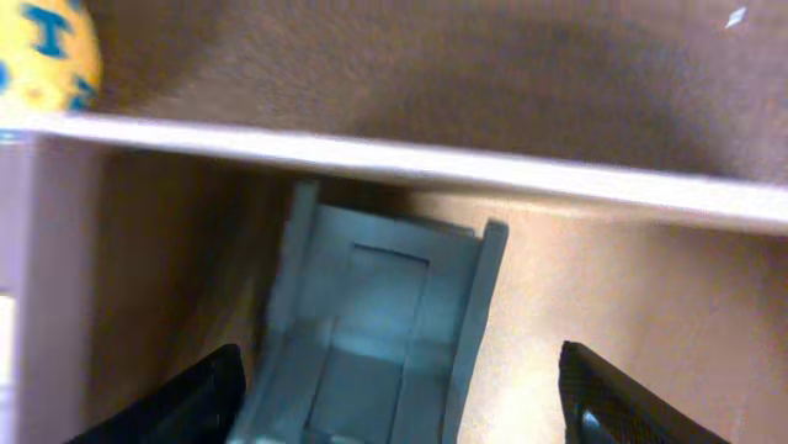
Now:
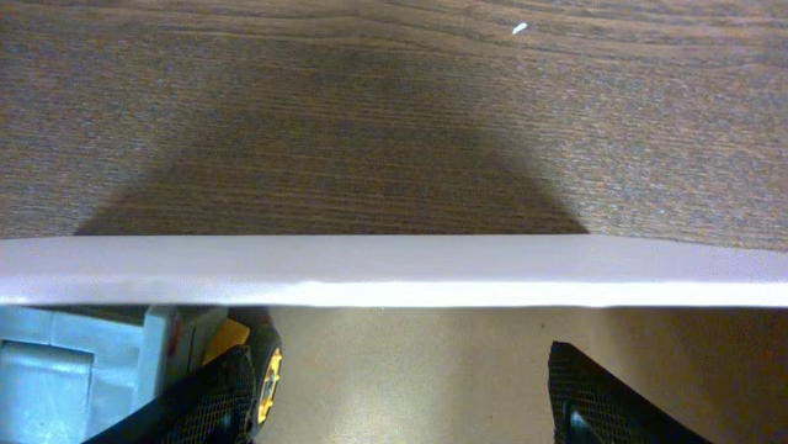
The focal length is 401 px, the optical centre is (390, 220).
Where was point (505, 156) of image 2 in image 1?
[698, 144]
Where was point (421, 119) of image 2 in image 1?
[622, 100]
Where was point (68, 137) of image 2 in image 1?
[292, 83]
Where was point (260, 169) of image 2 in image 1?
[463, 131]
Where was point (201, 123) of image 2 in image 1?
[414, 83]
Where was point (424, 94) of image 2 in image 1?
[628, 76]
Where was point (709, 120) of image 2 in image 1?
out of view
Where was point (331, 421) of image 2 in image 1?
[497, 367]
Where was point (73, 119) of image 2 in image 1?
[298, 66]
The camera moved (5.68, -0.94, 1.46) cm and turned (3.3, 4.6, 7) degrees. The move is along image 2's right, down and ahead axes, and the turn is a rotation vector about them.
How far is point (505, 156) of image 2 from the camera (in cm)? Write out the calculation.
Same point in image 1: (698, 144)
Lens distortion: small
Corrected for the turn = (698, 144) rotated by (-3.3, -4.6, -7) degrees = (638, 139)
Disparity in x = 638 - 505 = 133 px
Pixels from centre = 638 - 390 = 248 px
Depth = (focal length * move right - pixels from centre * move ahead) / disparity = (401 * 5.68 - 248 * 1.46) / 133 = (2277.68 - 362.08) / 133 = 1915.6 / 133 = 14.4 cm
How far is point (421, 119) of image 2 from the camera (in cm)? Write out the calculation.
Same point in image 1: (622, 100)
Lens distortion: small
Corrected for the turn = (622, 100) rotated by (-3.3, -4.6, -7) degrees = (564, 105)
Disparity in x = 564 - 421 = 143 px
Pixels from centre = 564 - 390 = 174 px
Depth = (focal length * move right - pixels from centre * move ahead) / disparity = (401 * 5.68 - 174 * 1.46) / 143 = (2277.68 - 254.04) / 143 = 2023.64 / 143 = 14.2 cm
